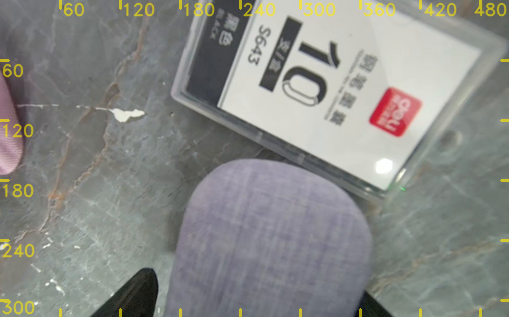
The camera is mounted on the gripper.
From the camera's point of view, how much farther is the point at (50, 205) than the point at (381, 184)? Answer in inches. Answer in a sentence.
Seen from the camera, the point at (50, 205) lies further off than the point at (381, 184) by about 1.1 inches.
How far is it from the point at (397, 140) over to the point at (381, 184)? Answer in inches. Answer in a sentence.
Measured point to point, the point at (397, 140) and the point at (381, 184) are 0.6 inches apart.
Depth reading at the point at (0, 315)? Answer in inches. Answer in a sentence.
The camera is separated from the point at (0, 315) by 5.1 inches.
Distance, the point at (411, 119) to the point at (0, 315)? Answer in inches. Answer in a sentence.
The point at (0, 315) lies at a distance from the point at (411, 119) of about 10.5 inches.
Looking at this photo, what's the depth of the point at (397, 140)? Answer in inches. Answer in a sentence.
Seen from the camera, the point at (397, 140) lies at a depth of 2.8 inches.
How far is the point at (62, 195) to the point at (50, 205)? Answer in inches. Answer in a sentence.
The segment joining the point at (62, 195) and the point at (50, 205) has a length of 0.4 inches.
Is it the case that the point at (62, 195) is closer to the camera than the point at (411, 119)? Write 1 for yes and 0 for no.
0
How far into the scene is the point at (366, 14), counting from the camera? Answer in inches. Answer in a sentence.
The point at (366, 14) has a depth from the camera of 2.6 inches.
